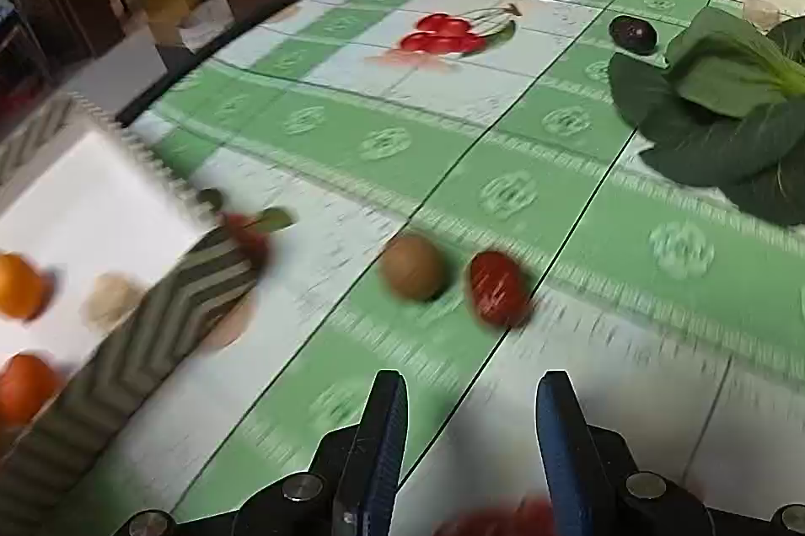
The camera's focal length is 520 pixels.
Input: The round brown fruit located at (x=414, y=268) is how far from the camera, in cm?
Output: Maybe 16.5 centimetres.
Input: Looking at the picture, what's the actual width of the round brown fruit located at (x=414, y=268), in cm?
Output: About 2.3 centimetres, judging by the image.
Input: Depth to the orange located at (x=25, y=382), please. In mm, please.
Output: 145 millimetres.
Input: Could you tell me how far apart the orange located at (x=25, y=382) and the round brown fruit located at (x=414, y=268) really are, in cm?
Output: Somewhere around 16.2 centimetres.
